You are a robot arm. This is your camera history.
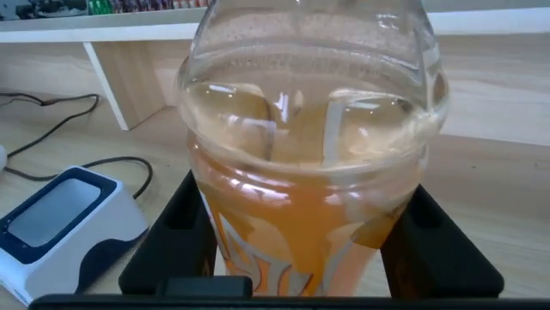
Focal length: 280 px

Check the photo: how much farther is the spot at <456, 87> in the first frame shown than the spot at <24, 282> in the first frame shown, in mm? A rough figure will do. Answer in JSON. {"answer_mm": 112}
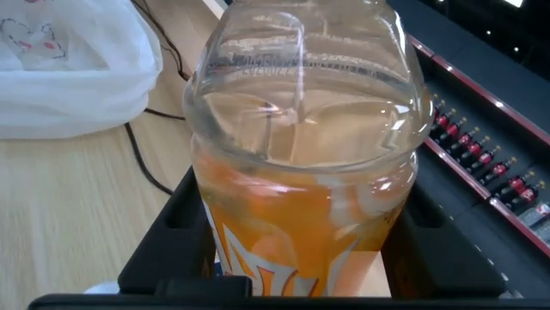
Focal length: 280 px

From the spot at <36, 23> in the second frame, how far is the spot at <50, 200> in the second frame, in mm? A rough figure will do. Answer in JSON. {"answer_mm": 284}
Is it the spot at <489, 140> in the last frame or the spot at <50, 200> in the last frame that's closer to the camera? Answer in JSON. {"answer": "spot at <50, 200> in the last frame"}
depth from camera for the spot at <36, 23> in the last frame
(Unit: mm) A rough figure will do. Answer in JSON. {"answer_mm": 370}
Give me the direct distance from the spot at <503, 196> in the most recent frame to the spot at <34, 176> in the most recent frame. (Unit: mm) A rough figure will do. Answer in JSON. {"answer_mm": 1972}
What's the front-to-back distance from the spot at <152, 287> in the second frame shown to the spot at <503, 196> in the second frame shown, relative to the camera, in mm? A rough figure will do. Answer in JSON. {"answer_mm": 1472}
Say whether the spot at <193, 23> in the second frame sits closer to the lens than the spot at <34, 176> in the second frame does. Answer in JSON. {"answer": false}
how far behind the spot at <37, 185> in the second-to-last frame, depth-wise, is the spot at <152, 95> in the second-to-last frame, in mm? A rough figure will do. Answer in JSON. {"answer_mm": 152}
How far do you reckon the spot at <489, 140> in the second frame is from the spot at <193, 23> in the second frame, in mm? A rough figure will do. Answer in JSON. {"answer_mm": 1742}
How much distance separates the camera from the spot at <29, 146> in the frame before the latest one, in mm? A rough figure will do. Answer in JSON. {"answer_mm": 488}
